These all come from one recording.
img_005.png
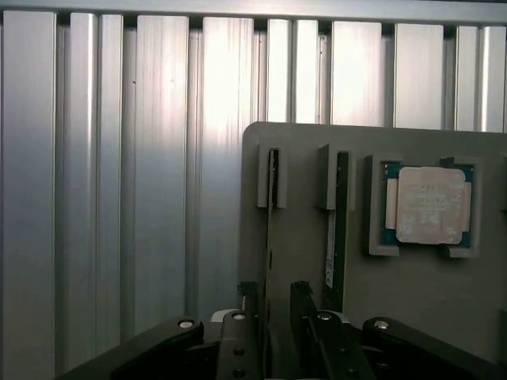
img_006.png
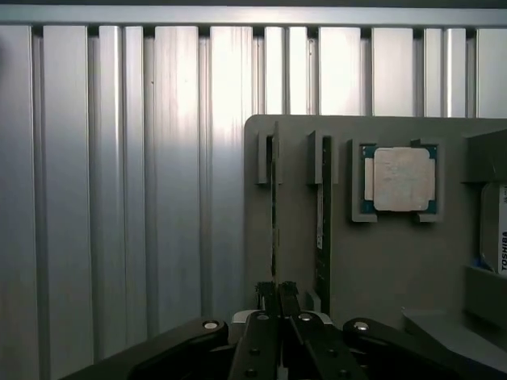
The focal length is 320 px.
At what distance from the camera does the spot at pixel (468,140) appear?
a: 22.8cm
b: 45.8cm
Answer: a
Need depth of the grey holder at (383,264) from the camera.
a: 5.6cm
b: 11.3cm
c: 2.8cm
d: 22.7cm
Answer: d
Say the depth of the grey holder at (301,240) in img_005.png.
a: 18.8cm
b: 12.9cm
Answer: a
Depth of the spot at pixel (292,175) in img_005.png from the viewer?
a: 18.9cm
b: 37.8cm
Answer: a
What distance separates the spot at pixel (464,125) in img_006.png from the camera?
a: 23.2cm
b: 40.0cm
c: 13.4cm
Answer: a
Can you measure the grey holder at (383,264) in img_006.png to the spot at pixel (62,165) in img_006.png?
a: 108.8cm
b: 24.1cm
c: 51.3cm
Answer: b
